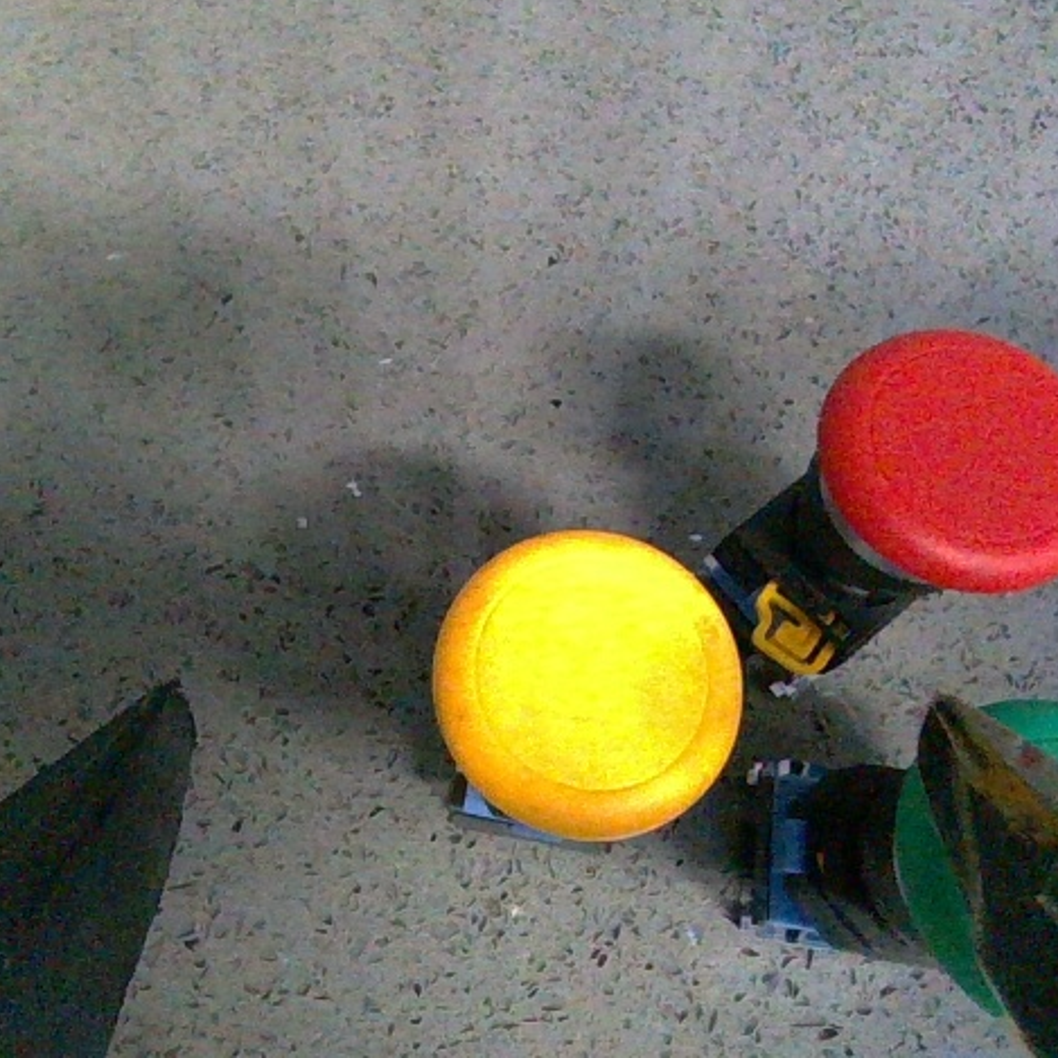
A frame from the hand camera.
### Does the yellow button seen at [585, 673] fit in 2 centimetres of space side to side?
no

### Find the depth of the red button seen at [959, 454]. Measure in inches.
about 4.5 inches

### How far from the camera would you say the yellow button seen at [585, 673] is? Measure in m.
about 0.105 metres

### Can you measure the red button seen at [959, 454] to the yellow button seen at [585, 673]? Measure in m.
about 0.057 metres

